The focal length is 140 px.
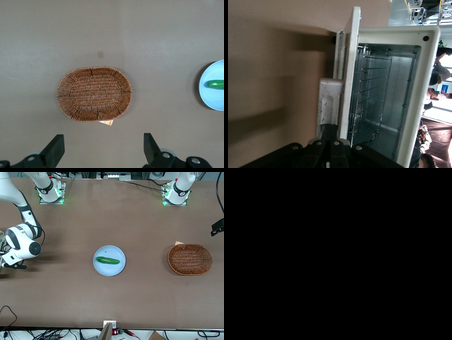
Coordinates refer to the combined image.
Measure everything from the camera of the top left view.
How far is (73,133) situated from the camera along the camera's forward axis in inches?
23.66

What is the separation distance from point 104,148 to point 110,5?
2.008 ft

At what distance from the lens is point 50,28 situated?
21.39 inches

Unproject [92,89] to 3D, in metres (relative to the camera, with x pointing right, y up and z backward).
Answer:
(-0.086, -0.017, -0.572)

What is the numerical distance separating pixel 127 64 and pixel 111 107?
0.193 meters

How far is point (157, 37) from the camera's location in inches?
22.05

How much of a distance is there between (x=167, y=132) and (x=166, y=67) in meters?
0.290

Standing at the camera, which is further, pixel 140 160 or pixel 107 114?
pixel 140 160

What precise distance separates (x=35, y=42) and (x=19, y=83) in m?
0.184

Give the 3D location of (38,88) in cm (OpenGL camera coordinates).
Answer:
(-31.4, -1.2, -57.1)

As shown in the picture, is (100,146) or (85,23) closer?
(85,23)

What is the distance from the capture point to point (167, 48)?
1.861 ft

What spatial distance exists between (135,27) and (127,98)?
0.956 feet

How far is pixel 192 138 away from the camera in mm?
620

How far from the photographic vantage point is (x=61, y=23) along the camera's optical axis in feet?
1.778

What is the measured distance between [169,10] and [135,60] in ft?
0.795

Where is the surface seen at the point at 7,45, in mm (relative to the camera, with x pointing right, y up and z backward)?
(-425, 161, -546)

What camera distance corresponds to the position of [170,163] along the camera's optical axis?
0.087m

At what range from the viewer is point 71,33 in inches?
21.61

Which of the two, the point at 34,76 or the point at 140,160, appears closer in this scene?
the point at 34,76

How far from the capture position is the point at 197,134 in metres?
0.619
